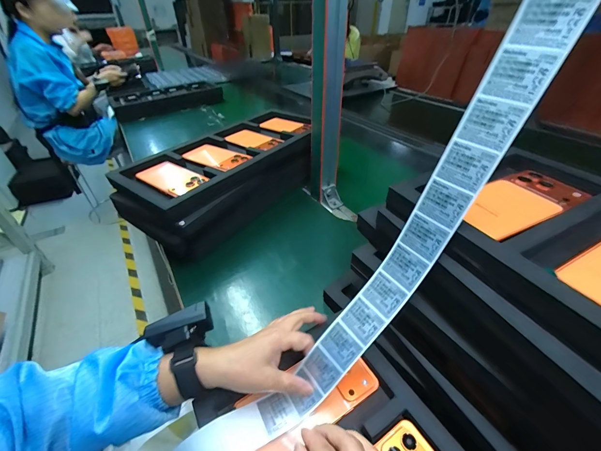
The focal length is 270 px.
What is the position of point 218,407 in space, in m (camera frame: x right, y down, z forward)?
(-0.094, 0.207, 0.313)

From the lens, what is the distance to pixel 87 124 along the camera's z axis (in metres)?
1.386

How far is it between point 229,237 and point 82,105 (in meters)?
1.322

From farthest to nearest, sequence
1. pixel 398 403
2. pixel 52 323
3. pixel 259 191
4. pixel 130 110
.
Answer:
1. pixel 52 323
2. pixel 130 110
3. pixel 259 191
4. pixel 398 403

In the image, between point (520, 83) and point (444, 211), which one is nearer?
point (520, 83)

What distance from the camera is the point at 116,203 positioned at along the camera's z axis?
1.757 feet

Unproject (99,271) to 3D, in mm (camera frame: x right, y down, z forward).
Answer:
(-1086, 250, 1484)

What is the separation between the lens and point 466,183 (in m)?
0.241

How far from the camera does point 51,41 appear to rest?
1173mm

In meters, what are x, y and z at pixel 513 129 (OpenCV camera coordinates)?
(0.167, -0.075, 0.215)

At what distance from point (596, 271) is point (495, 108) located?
15.5 cm

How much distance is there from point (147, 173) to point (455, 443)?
640 mm

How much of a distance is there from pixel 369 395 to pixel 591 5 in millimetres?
388

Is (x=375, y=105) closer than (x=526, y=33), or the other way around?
(x=526, y=33)

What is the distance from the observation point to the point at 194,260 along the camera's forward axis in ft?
1.678

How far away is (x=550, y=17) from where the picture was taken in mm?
196

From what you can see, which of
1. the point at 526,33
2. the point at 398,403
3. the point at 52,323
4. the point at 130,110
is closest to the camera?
the point at 526,33

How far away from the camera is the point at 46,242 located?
5.151 ft

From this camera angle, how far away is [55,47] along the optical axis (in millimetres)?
1196

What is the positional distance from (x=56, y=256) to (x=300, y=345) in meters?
1.824

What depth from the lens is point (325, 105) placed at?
0.520 meters

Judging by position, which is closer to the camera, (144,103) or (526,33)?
(526,33)

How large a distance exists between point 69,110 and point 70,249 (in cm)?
77.3
